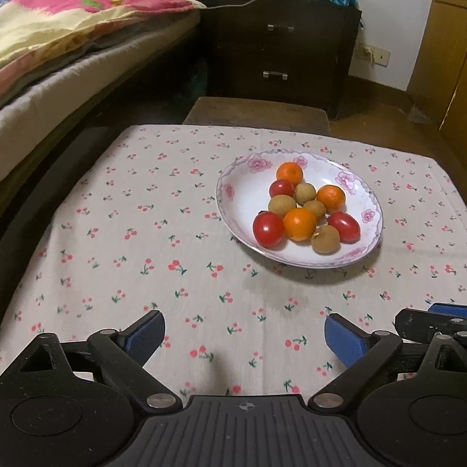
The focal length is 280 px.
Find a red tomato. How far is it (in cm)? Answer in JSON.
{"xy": [342, 222], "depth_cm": 28.2}
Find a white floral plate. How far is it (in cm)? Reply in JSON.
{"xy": [242, 191], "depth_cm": 32.3}
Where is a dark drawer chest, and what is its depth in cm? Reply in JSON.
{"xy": [277, 47], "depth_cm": 83.9}
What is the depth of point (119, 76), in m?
0.402
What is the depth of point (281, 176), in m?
0.330
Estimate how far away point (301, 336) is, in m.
0.237
